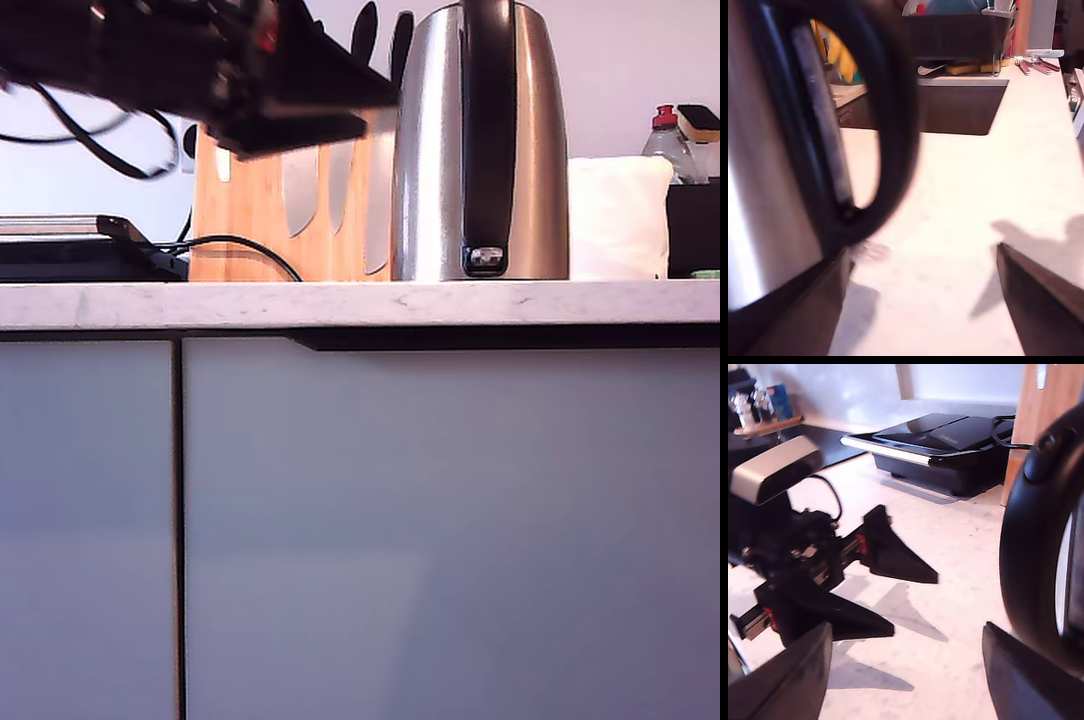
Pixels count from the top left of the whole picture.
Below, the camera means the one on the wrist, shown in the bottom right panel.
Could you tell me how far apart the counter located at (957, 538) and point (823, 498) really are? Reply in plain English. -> About 34.1 cm apart.
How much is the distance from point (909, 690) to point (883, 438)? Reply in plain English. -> About 50.6 cm, straight-line.
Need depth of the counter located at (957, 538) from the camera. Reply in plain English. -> It's about 60.9 cm away.
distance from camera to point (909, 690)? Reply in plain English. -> About 37.0 cm.
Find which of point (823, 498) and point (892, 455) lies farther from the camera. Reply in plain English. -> Probably point (823, 498).
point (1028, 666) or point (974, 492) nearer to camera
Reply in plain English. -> point (1028, 666)
